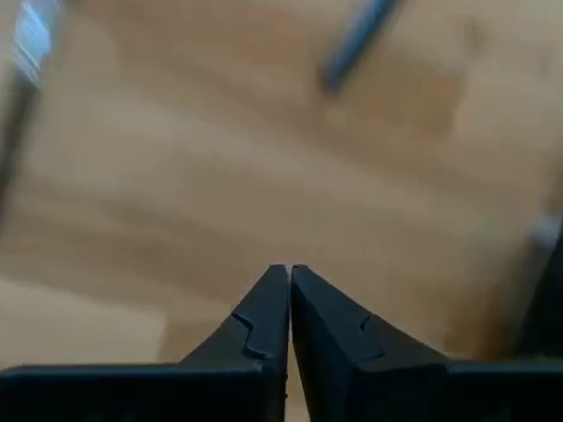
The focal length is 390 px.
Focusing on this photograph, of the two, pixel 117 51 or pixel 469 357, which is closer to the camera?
pixel 117 51

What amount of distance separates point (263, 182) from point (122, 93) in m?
0.080

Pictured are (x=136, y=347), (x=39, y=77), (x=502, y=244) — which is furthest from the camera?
(x=502, y=244)

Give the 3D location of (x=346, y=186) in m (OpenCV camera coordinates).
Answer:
(0.034, -0.013, 0.207)

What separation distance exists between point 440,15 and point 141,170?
0.169 m

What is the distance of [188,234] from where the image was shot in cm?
19.5

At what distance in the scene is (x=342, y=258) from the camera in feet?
0.697

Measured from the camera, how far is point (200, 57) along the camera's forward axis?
0.183m

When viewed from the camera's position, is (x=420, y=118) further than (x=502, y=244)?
No

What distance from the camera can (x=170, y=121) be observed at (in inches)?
7.29

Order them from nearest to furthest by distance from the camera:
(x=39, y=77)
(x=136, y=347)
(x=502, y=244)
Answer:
(x=39, y=77) → (x=136, y=347) → (x=502, y=244)

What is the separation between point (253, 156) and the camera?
19.5 cm

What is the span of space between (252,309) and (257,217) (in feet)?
0.413

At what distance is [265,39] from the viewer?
18.8cm

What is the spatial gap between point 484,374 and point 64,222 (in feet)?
0.632

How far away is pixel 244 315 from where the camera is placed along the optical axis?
2.88 inches

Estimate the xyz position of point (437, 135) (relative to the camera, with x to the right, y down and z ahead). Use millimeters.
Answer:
(82, -40, 212)

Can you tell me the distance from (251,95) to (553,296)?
7.81 inches

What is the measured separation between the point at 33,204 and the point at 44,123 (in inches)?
1.53

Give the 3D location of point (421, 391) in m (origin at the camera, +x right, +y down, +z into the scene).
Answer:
(0.014, 0.019, 0.041)

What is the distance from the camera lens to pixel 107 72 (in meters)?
0.176

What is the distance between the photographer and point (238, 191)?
196 millimetres

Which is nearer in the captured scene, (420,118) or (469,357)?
(420,118)
